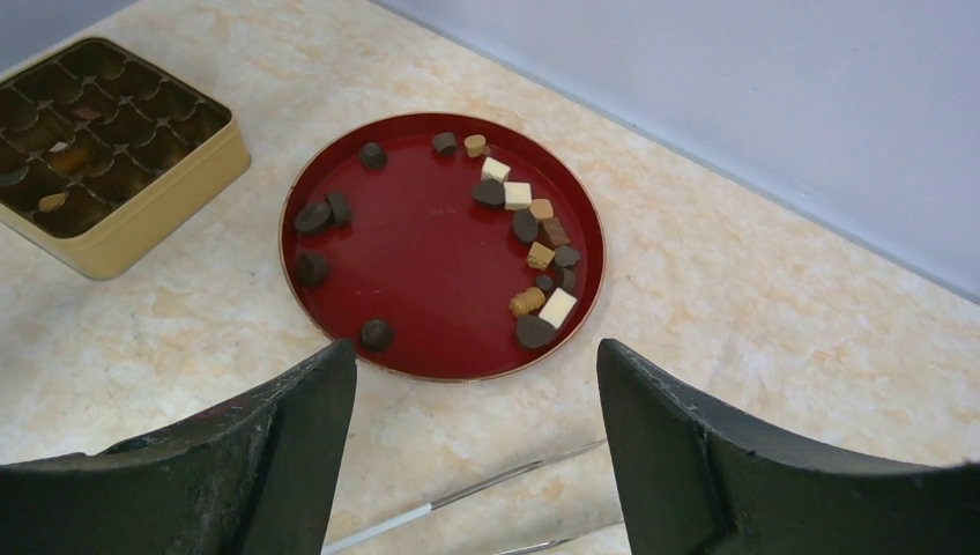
On a centred gripper, which side is a bumper pad against the gold box @ (124, 150) least needed, left or right?
A. left
B. right
B.
I want to add a text label beside the chocolate @ (535, 332) on its side away from the gripper. Should it go to the right or left of the chocolate @ (535, 332)?
A. right
B. left
A.
